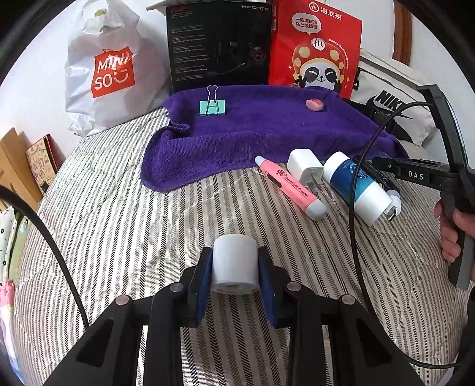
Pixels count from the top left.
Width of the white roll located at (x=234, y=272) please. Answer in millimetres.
26 mm
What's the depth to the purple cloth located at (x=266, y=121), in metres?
0.253 m
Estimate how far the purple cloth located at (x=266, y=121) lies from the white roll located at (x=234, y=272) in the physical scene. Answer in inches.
9.3 in
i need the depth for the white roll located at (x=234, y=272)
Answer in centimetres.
9.1 cm
